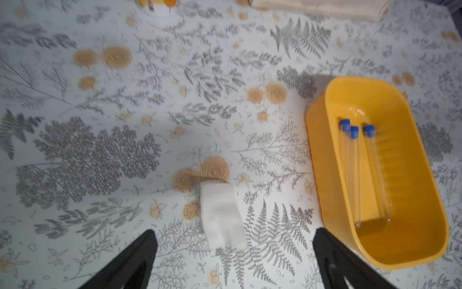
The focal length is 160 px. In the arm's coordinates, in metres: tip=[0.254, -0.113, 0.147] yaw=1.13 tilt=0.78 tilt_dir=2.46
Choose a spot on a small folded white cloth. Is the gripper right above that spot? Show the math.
Small folded white cloth: at (221, 215)
Going straight down, the gripper lands at: (210, 212)
Error right in the picture ~ 0.015 m
Error up in the picture ~ -0.004 m
Picture right, in the arm's axes = (cos(yaw), sin(yaw)) = (cos(1.13), sin(1.13)) = (0.427, 0.904)
Picture up, in the arm's axes = (-sin(yaw), cos(yaw)) = (-0.904, 0.427)
Move = error right * picture right + error up * picture up = 0.015 * (0.427, 0.904) + (-0.004) * (-0.904, 0.427) = (0.010, 0.012) m
Target = tip + move = (0.254, -0.113) + (0.010, 0.012) = (0.264, -0.101) m
Length of the move = sqrt(0.010**2 + 0.012**2) = 0.016 m
Lined up (within 0.02 m)? 0.016 < 0.02, so yes
